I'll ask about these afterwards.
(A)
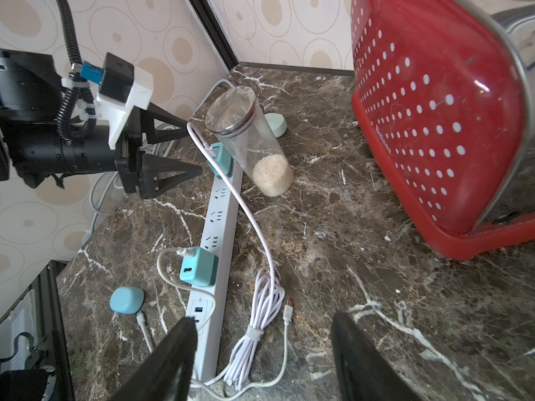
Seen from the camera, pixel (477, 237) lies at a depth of 0.208m.
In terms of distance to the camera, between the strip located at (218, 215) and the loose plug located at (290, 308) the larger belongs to the strip.
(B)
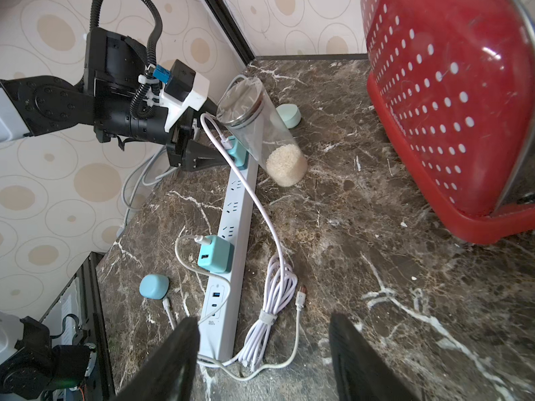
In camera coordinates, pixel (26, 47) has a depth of 0.436m.
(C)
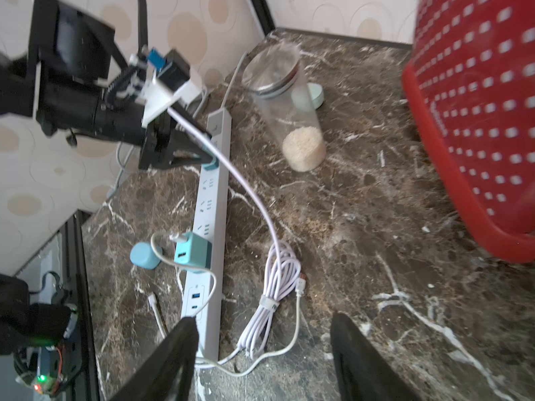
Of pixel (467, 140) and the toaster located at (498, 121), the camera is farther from pixel (467, 140).
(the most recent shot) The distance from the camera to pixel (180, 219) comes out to 0.426m.
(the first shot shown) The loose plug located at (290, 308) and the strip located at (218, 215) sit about 0.174m from each other.
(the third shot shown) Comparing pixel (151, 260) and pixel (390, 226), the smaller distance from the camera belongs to pixel (390, 226).
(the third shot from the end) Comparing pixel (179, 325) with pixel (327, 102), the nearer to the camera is pixel (179, 325).
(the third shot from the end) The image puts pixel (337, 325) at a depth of 0.088m.
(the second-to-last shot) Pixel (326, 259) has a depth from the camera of 0.293m.
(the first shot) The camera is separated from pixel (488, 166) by 0.144m.
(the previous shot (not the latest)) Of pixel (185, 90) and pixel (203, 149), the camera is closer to pixel (185, 90).
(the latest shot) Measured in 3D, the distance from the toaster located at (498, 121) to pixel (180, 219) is 0.432m.
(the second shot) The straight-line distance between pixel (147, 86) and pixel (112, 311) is 0.449m.
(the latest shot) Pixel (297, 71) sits 0.238m from the camera.
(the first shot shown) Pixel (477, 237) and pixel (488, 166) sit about 0.097m from each other.
